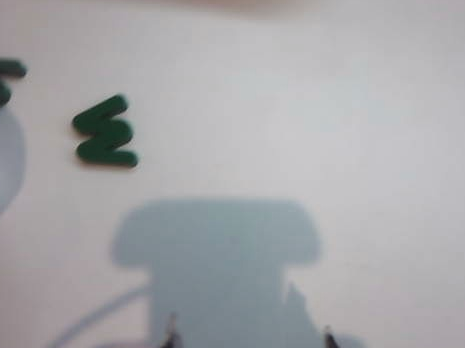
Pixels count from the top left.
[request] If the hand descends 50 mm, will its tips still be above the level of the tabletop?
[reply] Yes
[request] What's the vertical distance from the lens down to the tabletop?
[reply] It's 199 mm up.
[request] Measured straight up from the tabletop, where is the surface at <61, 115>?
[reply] Its height is 0 mm.
